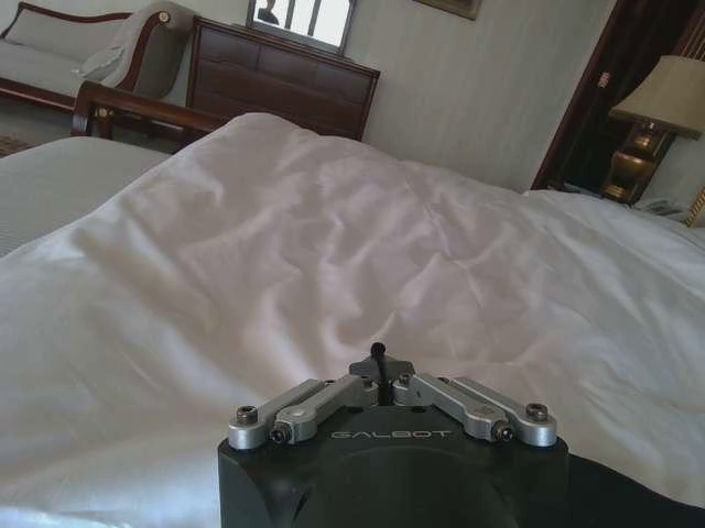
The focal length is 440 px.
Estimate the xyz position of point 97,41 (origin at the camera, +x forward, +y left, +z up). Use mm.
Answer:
(2837, 1688, 1513)

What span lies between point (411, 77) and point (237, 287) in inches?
126.30

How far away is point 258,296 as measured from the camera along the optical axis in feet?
1.472

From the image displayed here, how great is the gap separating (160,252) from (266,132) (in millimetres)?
816

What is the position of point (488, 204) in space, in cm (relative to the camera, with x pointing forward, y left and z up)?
(113.3, -35.1, 17.4)

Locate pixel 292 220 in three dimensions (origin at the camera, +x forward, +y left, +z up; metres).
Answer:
(0.619, 0.088, 0.071)

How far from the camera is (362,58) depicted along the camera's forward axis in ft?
10.379

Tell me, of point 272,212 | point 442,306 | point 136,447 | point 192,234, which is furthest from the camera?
point 272,212

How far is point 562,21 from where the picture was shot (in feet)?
10.332

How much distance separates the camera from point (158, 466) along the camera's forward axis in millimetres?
209

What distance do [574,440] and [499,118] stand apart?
3476 millimetres

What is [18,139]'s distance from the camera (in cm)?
233.6

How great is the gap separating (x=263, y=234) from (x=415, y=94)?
10.218 ft

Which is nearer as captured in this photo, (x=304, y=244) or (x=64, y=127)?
(x=304, y=244)

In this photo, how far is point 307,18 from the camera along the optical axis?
2.991 metres

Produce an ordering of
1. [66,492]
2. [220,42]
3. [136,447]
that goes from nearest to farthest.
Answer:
[66,492] → [136,447] → [220,42]

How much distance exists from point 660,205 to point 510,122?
1634mm

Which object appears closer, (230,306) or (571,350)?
(230,306)

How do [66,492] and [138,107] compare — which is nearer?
[66,492]

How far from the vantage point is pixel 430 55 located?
3188mm

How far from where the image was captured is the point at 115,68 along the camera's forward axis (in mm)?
2471

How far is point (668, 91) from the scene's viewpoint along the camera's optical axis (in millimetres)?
2079

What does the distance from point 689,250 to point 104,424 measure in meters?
1.303
